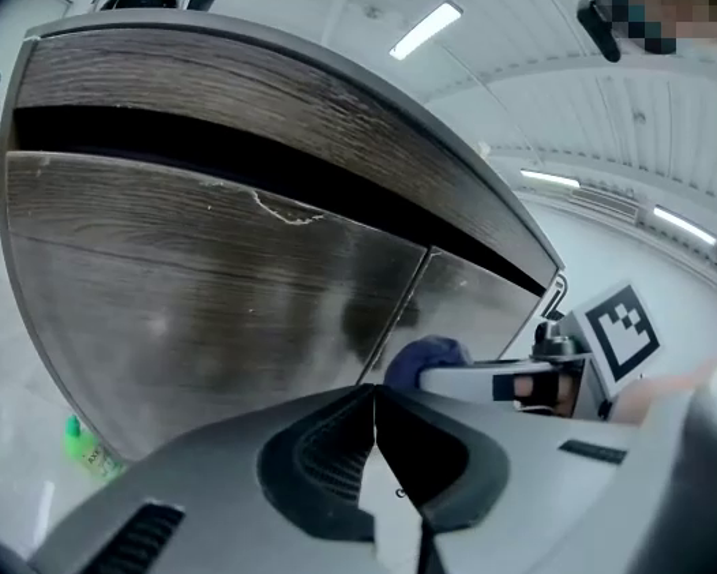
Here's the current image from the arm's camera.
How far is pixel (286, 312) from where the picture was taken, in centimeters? Approximately 16.2 cm.
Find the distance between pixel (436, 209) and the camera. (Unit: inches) That's 6.2 in.
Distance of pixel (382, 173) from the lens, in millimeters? 129 mm, roughly.
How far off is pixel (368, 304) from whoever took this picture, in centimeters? Maybe 18.9 cm.
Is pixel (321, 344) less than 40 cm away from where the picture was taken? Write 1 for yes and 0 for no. 1
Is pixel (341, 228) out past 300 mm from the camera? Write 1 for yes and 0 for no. 0
